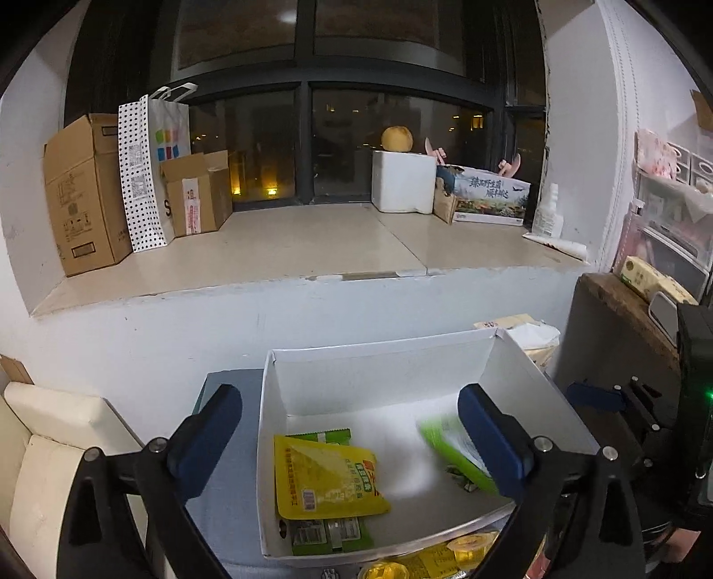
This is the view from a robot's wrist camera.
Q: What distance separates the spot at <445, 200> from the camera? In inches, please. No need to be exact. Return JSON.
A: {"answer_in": 27}
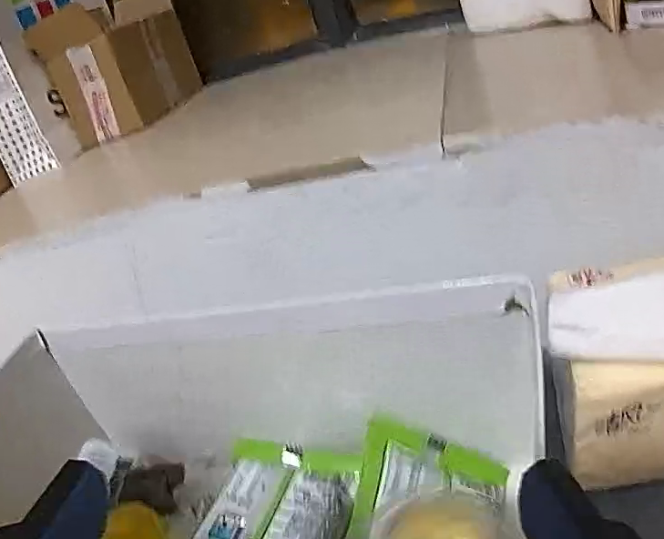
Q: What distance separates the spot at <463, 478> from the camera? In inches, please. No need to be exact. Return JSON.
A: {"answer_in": 10}
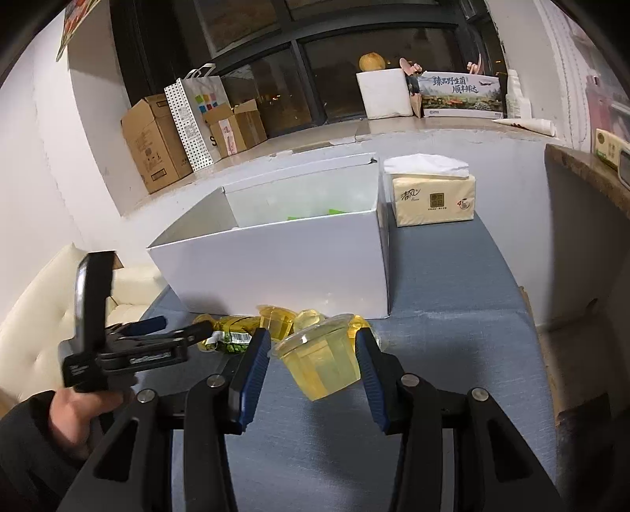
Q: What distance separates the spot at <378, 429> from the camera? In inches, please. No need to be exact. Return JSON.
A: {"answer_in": 6}
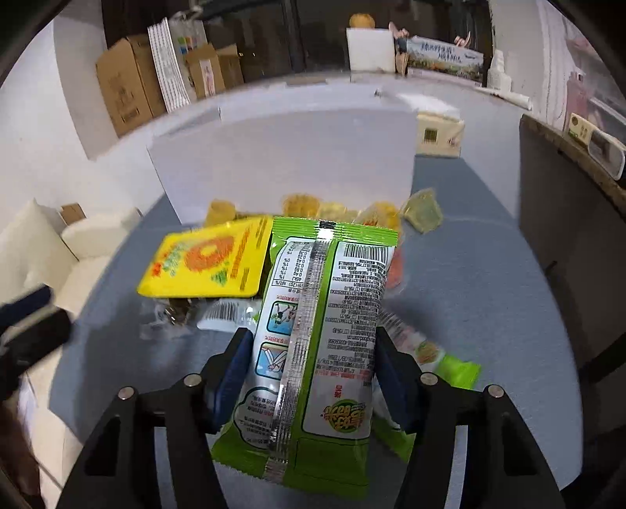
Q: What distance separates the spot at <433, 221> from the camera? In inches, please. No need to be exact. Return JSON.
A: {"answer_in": 9}
